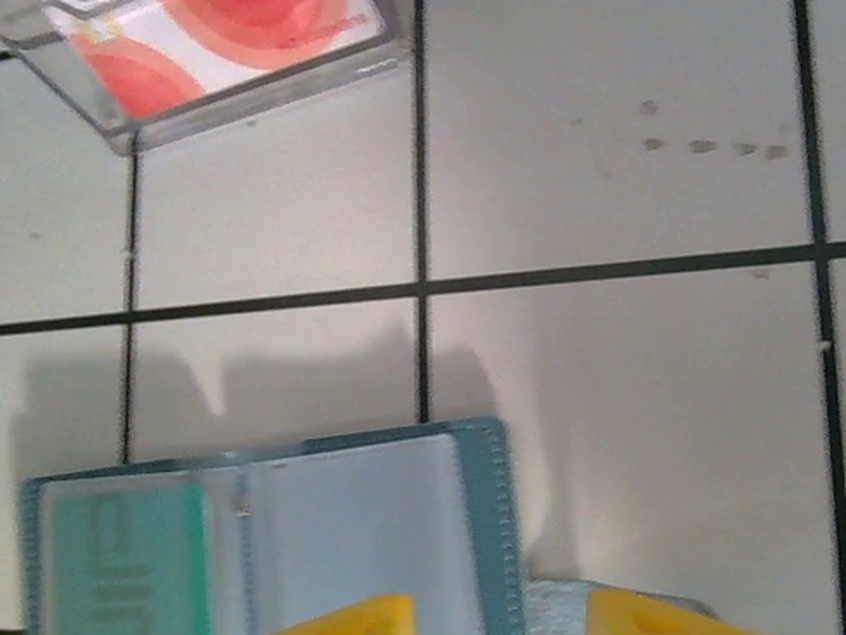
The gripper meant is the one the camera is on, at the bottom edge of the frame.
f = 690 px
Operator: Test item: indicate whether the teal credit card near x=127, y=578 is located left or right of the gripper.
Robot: Confirmed: left.
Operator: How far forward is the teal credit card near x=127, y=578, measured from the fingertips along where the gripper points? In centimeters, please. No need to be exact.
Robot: 8 cm.
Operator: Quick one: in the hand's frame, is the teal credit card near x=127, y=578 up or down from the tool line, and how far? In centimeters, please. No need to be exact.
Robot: Move 6 cm down.
